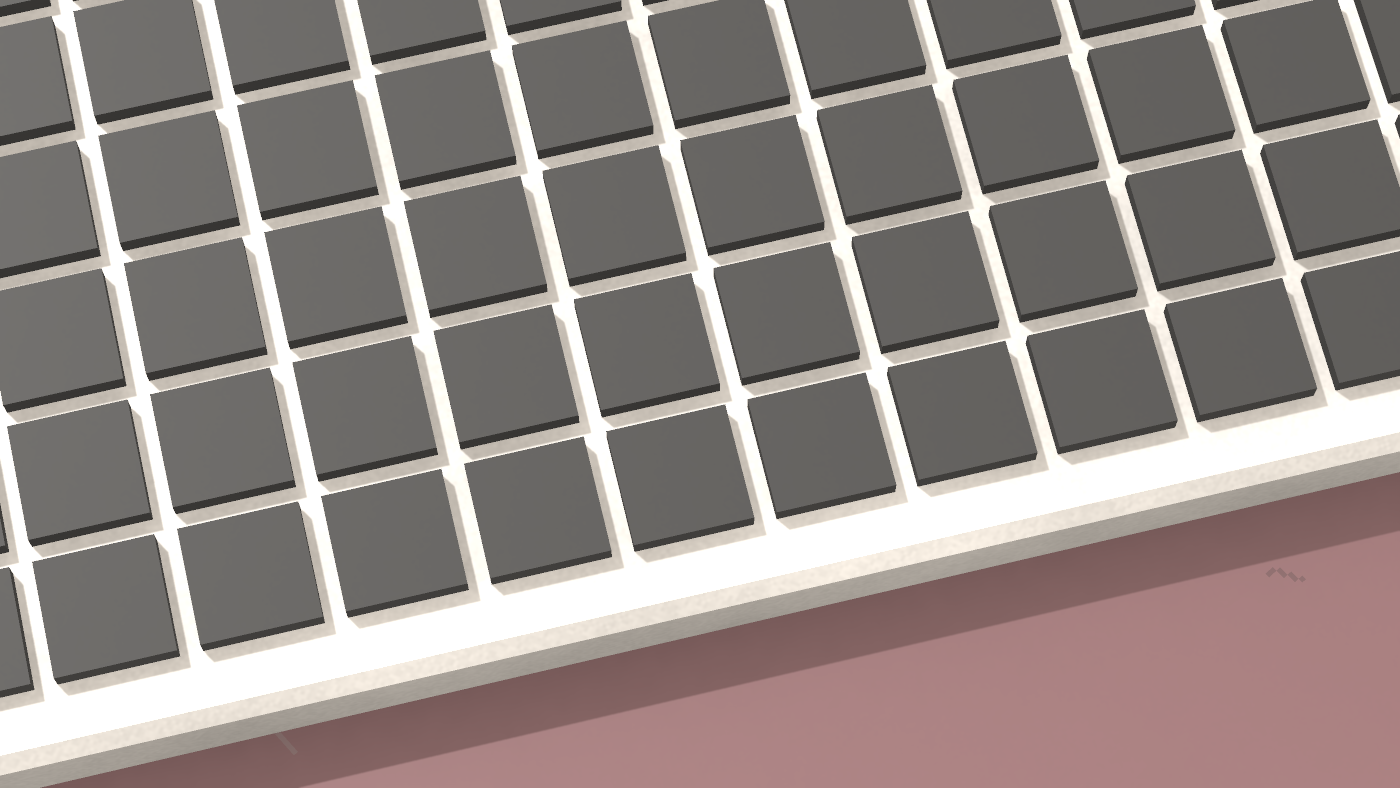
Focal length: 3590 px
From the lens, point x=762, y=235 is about 47.8 cm away.
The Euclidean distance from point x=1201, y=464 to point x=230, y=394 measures 12.8 cm.
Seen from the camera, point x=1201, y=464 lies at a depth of 47.0 cm.
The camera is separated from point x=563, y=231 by 47.8 cm.
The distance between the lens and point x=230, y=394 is 47.0 cm.
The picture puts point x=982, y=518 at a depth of 46.8 cm.
